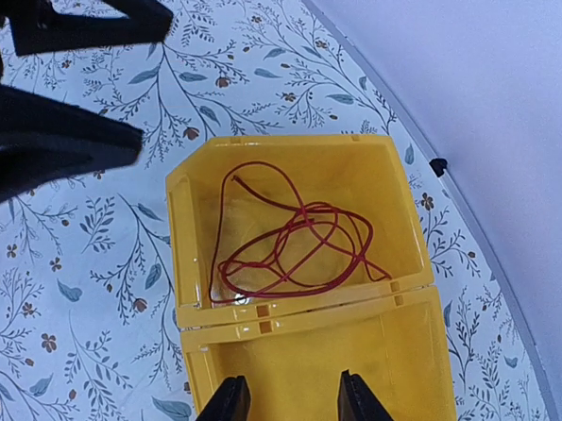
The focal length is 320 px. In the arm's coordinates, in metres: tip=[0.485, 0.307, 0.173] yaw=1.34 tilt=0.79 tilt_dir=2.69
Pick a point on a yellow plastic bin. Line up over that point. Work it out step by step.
Yellow plastic bin: pixel (349, 172)
Spot straight below the gripper: (249, 354)
Error right in the image ≈ 0.080 m
Error up in the image ≈ 0.145 m
Image right, in the arm's axes = (cos(yaw), sin(yaw)) = (cos(1.34), sin(1.34)) = (0.229, 0.973)
Image up, in the arm's axes = (-sin(yaw), cos(yaw)) = (-0.973, 0.229)
Move = error right × image right + error up × image up = 0.080 × (0.229, 0.973) + 0.145 × (-0.973, 0.229) = (-0.123, 0.111) m
Target = tip + move = (0.485, 0.307) + (-0.123, 0.111) = (0.362, 0.418) m
Length of the move = √((-0.123)² + 0.111²) = 0.166 m
Lined up already (within 0.02 m)? 0.166 ≥ 0.02, so no
